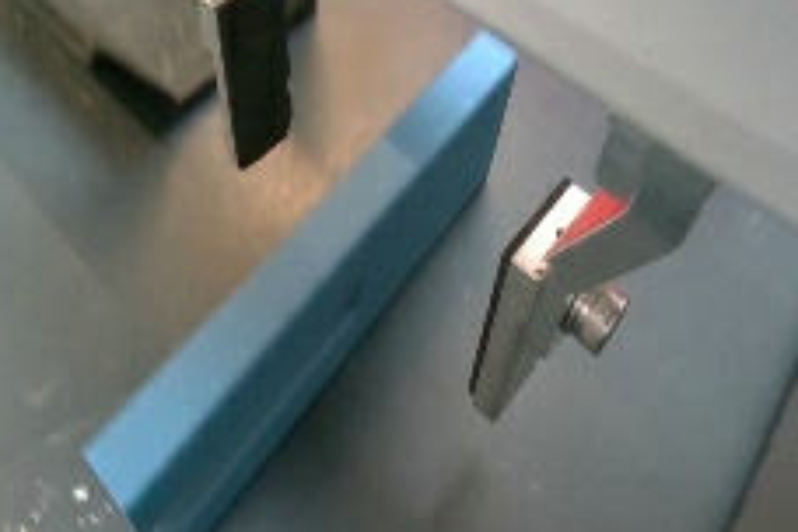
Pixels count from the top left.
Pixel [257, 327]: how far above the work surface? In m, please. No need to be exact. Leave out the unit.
0.04
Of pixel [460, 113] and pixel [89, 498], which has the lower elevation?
pixel [89, 498]
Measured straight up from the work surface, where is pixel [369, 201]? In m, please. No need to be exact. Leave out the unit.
0.04
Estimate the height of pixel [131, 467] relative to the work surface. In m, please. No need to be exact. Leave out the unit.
0.04
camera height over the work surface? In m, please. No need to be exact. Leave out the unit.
0.14
